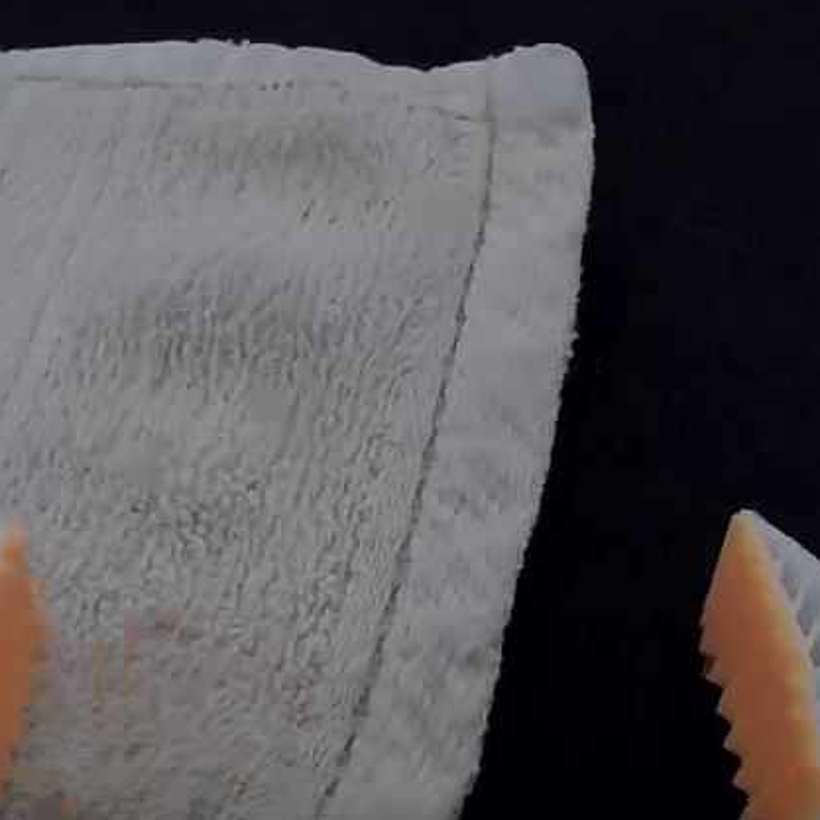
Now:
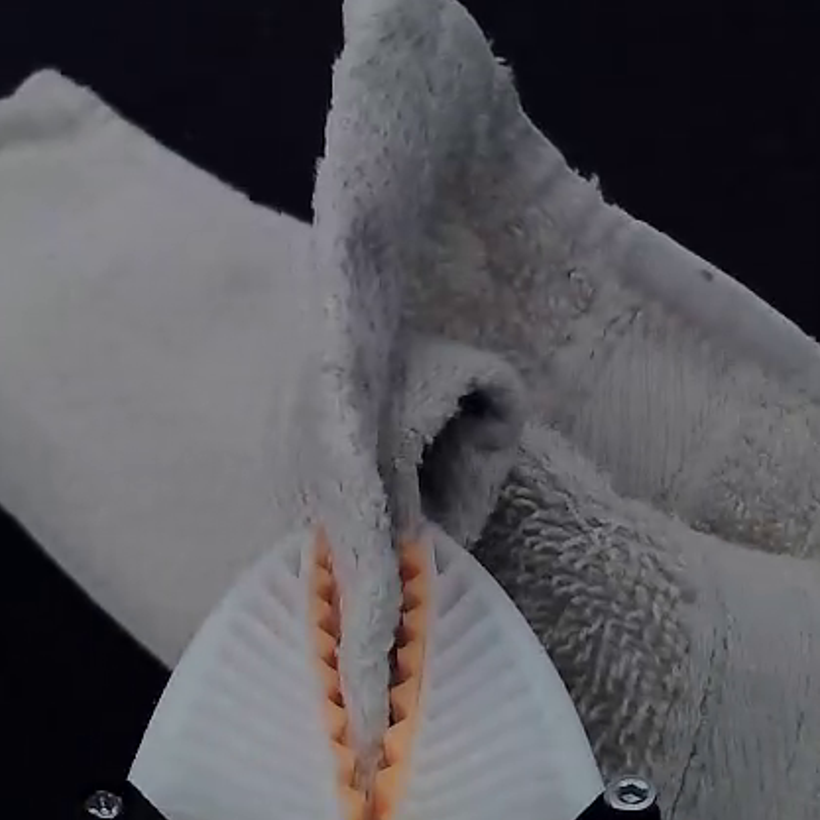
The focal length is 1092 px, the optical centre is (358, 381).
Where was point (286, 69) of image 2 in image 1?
out of view
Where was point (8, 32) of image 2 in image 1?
out of view
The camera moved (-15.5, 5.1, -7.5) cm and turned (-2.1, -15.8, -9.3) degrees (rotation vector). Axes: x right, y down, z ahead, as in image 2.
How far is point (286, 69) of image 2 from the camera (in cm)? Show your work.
In image 1: out of view, so can't triangulate
Estimated depth ≈ 30.7 cm
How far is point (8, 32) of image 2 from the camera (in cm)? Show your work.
In image 1: out of view, so can't triangulate
Estimated depth ≈ 36.9 cm
